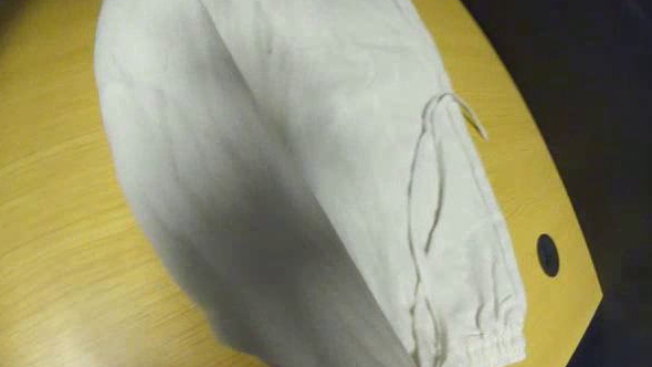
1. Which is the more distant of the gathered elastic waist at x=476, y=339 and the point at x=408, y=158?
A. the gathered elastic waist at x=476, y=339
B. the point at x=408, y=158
B
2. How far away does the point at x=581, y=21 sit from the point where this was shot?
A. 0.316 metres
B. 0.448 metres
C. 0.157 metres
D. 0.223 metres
A
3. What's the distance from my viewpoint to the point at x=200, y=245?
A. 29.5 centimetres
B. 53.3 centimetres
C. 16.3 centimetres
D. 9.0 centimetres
C
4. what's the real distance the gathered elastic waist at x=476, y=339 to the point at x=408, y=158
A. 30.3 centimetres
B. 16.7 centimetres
B
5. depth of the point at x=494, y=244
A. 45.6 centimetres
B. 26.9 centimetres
B
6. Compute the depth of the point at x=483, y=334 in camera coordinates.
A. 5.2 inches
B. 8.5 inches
B
